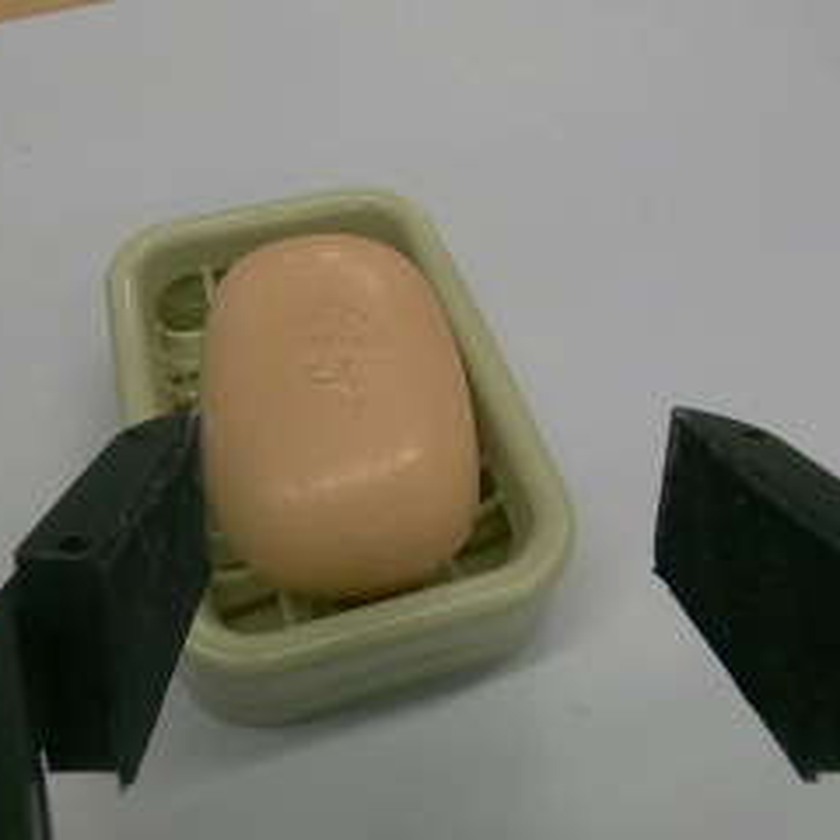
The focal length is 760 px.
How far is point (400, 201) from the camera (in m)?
0.203
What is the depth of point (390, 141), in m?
0.267
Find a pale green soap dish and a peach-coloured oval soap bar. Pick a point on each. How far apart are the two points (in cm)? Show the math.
Pale green soap dish: at (288, 656), depth ≈ 13.7 cm
Peach-coloured oval soap bar: at (334, 400), depth ≈ 14.8 cm
Difference across the image ≈ 4.7 cm
Depth difference = 14.8 - 13.7 = 1.1 cm
Total distance = √(difference across the image² + depth difference²) = √(4.7² + 1.1²) = 4.8 cm
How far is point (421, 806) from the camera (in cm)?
15.0
